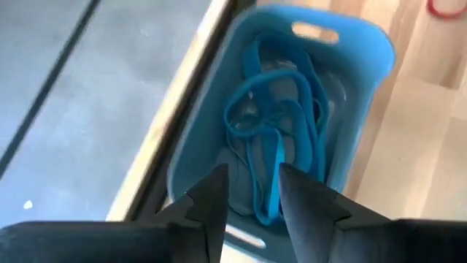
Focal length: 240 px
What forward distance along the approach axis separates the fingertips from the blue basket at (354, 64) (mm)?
77

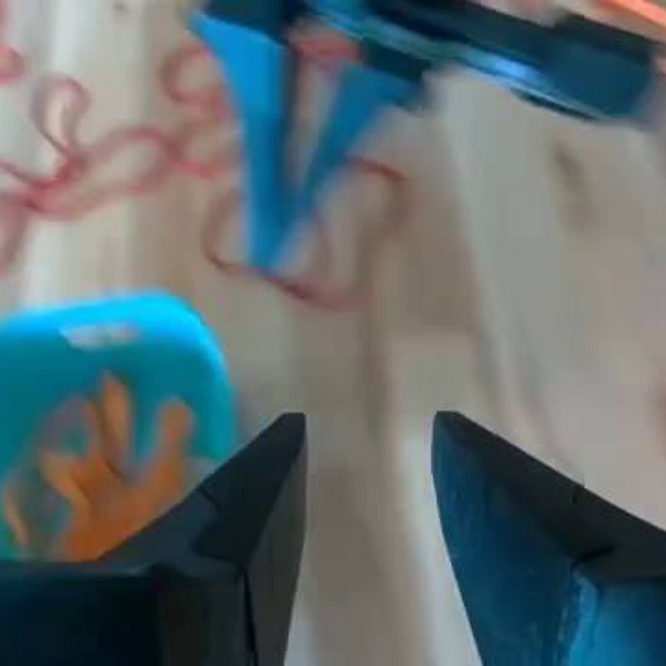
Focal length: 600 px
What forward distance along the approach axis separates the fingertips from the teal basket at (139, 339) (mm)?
130

